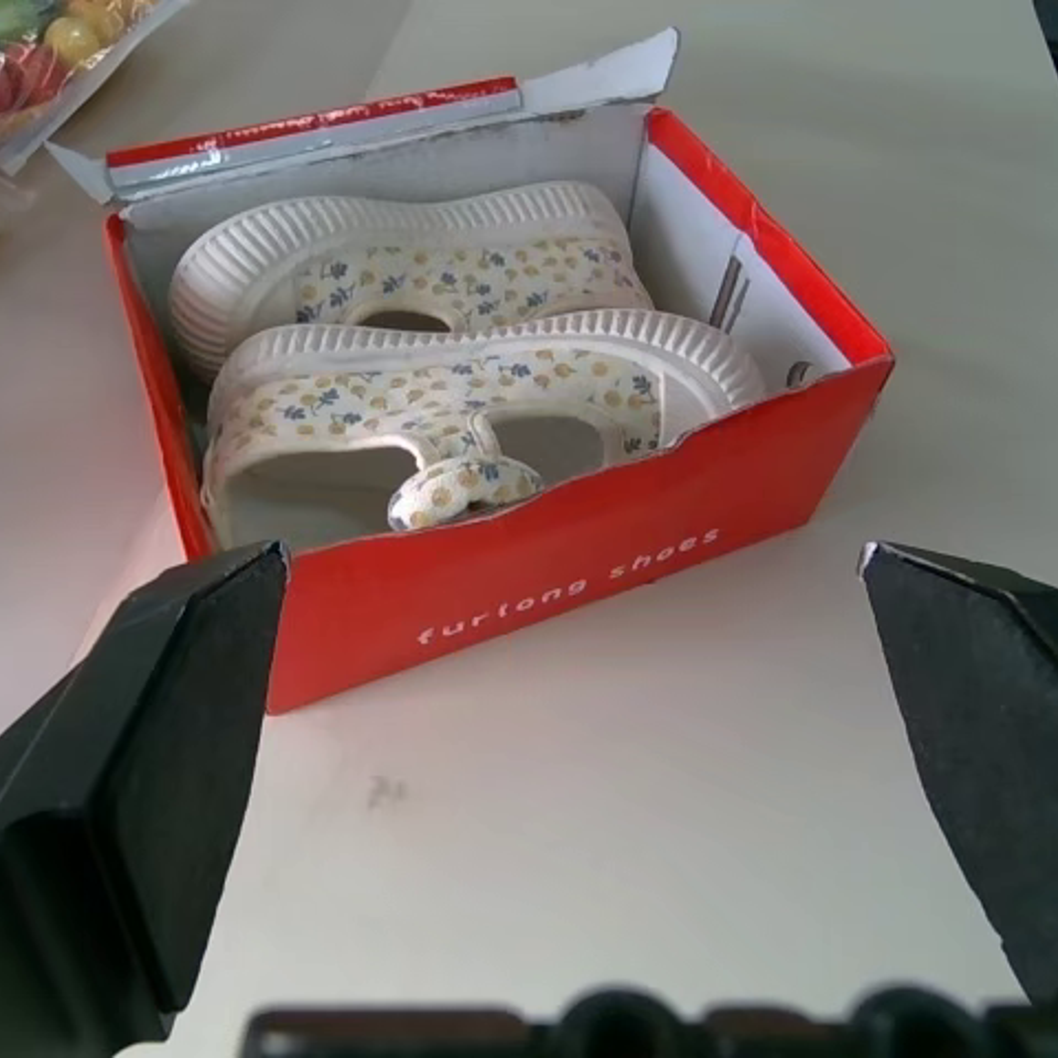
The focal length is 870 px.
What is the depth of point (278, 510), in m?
0.220
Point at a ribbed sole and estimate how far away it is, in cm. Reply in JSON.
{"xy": [239, 258], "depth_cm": 24.4}
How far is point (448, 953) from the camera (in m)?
0.207
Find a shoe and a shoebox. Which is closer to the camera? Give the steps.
Shoe: at (499, 258), depth ≈ 27.3 cm
Shoebox: at (382, 600), depth ≈ 20.5 cm
Depths: 20.5 < 27.3
Answer: shoebox
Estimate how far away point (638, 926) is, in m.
0.212
